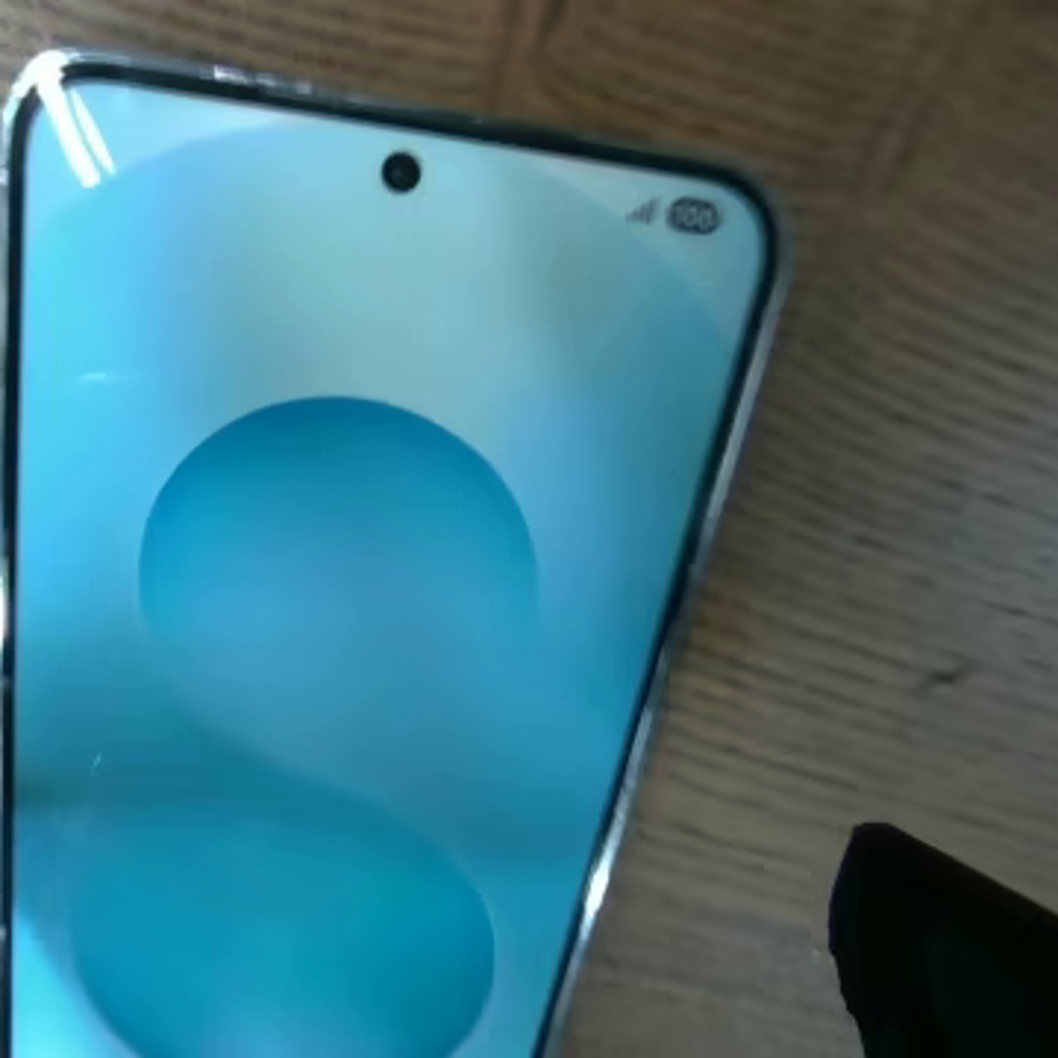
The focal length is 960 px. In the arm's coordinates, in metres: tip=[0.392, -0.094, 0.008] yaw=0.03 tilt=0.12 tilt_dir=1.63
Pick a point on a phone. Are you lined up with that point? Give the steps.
Phone: at (392, 324)
Spot straight below the gripper: (382, 799)
Gap right in the picture ~ 0.001 m
Gap up in the picture ~ 0.052 m
Picture right, in the arm's axes = (cos(yaw), sin(yaw)) = (cos(0.03), sin(0.03)) = (1.000, 0.030)
Picture up, in the arm's axes = (-sin(yaw), cos(yaw)) = (-0.030, 1.000)
Move = gap right * picture right + gap up * picture up = 0.001 * (1.000, 0.030) + 0.052 * (-0.030, 1.000) = (-0.001, 0.052) m
Goal = tip + move = (0.392, -0.094) + (-0.001, 0.052) = (0.391, -0.042) m
Length of the move = sqrt((-0.001)**2 + 0.052**2) = 0.052 m
Lined up (within 0.02 m)? 0.052 >= 0.02, so no
